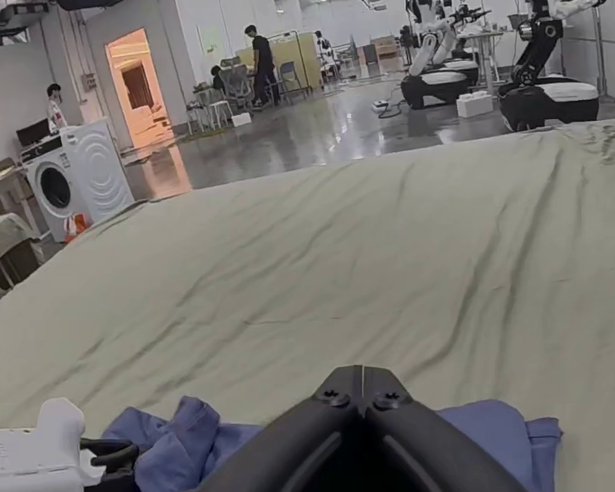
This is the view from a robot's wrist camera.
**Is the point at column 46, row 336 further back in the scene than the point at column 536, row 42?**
No

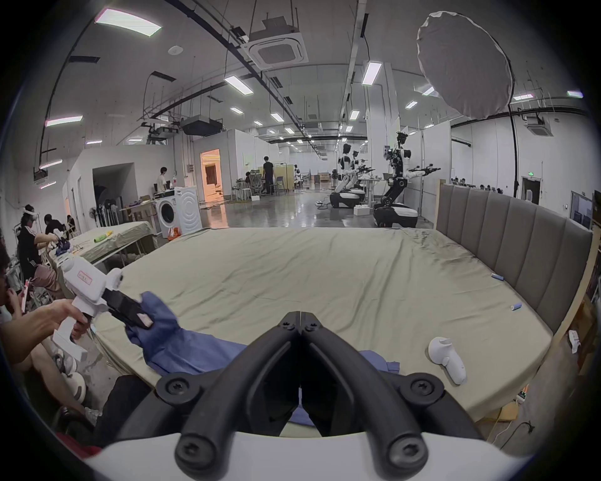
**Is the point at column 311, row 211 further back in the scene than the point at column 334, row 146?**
No

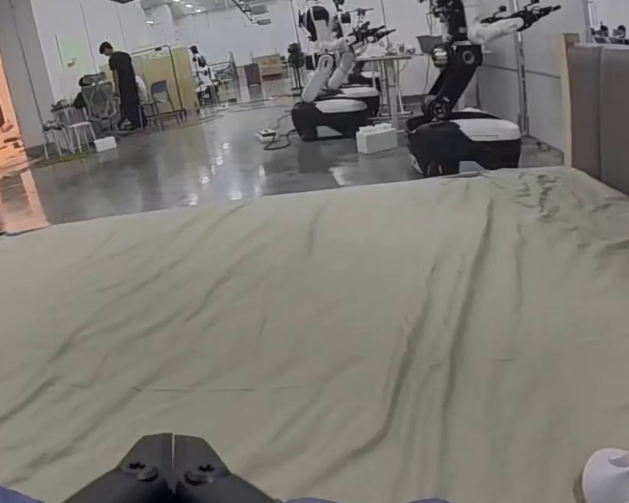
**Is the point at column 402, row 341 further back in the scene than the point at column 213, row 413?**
Yes

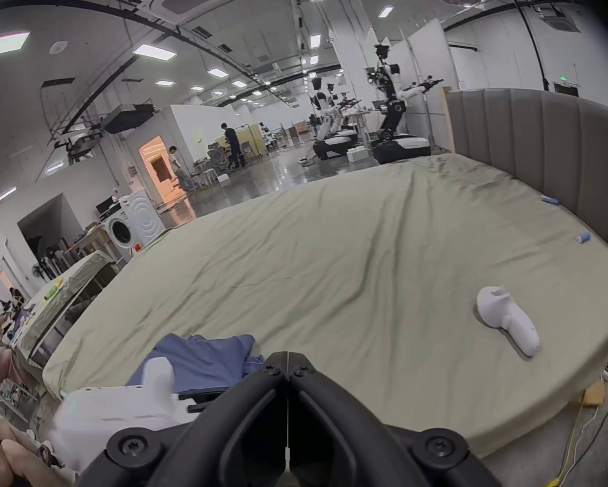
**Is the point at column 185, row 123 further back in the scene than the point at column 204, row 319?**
Yes

